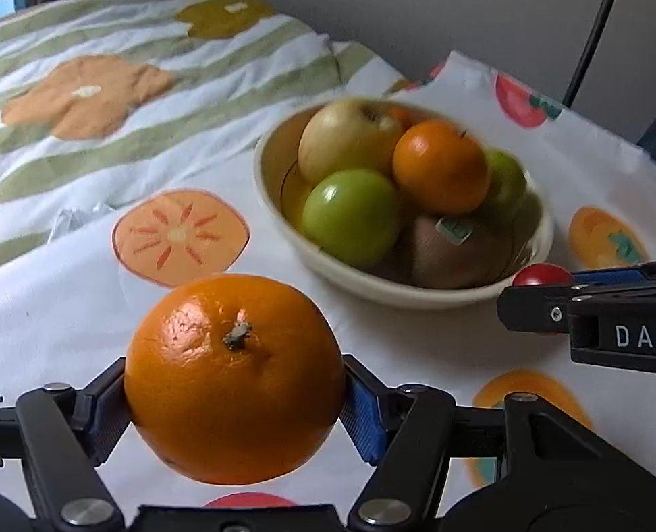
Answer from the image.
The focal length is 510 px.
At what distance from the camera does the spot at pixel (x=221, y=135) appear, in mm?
Around 685 mm.
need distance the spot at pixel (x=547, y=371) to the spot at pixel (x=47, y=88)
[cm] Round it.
~84 cm
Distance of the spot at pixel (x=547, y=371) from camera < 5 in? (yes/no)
No
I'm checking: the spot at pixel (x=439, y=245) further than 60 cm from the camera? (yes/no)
No
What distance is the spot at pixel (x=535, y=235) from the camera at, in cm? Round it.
Around 31 cm.
